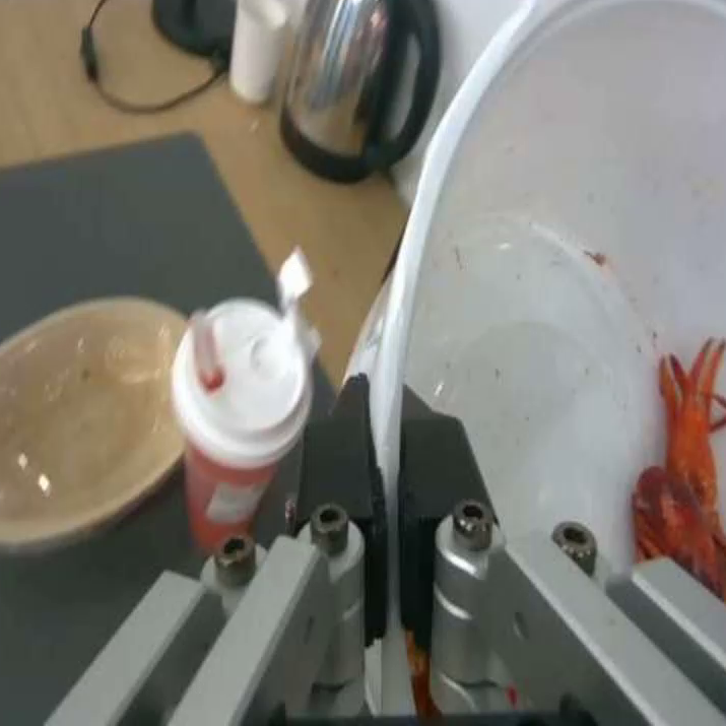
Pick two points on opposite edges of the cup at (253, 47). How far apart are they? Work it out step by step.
True size: about 7.1 cm
Endpoints: (233, 45), (282, 51)
Size in the image = sqrt((282 - 233)^2 + (51 - 45)^2) = 49 px
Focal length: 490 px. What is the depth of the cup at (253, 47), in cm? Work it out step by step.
Distance = focal length * true size / size in the image = 490 * 7.1 / 49 = 71.0 cm
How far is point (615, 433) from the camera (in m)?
0.20
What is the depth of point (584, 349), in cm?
19.7
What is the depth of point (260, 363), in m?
0.31
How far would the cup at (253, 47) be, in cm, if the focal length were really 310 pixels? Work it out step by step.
Distance = focal length * true size / size in the image = 310 * 7.1 / 49 = 44.9 cm
